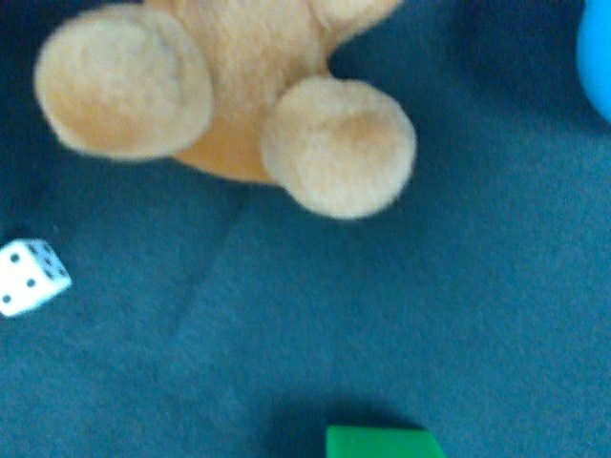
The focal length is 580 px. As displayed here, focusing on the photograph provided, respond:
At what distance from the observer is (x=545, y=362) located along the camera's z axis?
0.570 ft

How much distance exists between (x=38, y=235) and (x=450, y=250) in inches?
4.93

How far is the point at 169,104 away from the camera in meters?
0.106

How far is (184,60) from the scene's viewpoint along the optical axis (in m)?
0.107

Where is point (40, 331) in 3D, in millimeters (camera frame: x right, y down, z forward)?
(-81, 31, 179)

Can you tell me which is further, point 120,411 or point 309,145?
point 120,411

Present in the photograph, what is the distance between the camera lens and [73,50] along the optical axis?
10.1 centimetres

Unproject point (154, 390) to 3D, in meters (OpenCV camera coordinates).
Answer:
(-0.046, 0.049, 0.178)

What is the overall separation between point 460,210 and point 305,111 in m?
0.074

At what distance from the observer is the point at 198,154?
0.147 metres

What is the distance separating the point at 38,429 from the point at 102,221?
6.6 cm

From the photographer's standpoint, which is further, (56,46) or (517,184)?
(517,184)

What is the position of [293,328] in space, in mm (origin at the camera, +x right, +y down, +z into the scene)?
(-4, 30, 176)

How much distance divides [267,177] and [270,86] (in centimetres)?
2.5

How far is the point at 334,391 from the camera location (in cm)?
17.6

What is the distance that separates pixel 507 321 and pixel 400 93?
7.6 centimetres

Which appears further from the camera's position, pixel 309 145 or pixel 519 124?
pixel 519 124

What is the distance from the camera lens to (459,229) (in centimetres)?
17.5

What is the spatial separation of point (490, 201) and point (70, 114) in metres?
0.120

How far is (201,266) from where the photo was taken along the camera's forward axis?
17.7cm

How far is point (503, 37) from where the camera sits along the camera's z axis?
6.87 inches
